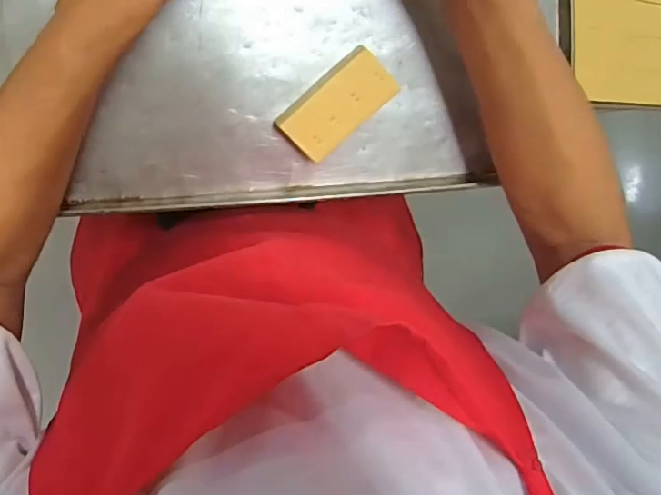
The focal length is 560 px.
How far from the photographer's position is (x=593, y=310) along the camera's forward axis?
1.015 feet

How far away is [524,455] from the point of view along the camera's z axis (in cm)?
24.8

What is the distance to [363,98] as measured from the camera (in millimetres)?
367

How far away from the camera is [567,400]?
282 mm

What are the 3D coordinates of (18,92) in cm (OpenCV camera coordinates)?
(-16.9, -8.3, 26.4)

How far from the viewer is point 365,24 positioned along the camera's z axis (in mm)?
367

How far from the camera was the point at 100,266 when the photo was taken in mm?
497

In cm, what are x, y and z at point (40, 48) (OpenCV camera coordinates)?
(-15.5, -10.7, 26.0)

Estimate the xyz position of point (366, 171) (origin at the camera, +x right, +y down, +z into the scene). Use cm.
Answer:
(2.7, -5.6, 41.2)

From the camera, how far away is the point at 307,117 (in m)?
0.365

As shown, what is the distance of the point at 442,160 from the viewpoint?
0.418 m

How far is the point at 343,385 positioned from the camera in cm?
28.6
